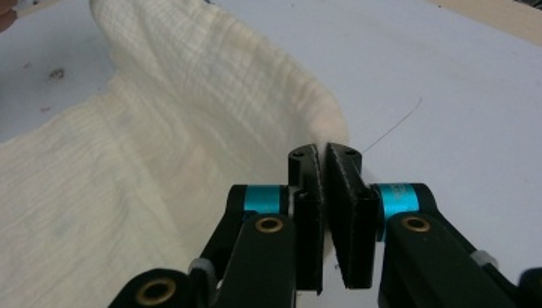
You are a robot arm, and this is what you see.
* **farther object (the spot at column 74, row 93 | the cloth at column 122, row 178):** the spot at column 74, row 93
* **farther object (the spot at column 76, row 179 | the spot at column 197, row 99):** the spot at column 76, row 179
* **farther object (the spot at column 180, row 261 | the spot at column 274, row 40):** the spot at column 274, row 40
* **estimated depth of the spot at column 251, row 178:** 20.9 cm
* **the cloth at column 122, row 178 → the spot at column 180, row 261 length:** 9.1 cm
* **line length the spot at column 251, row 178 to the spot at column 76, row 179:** 15.0 cm
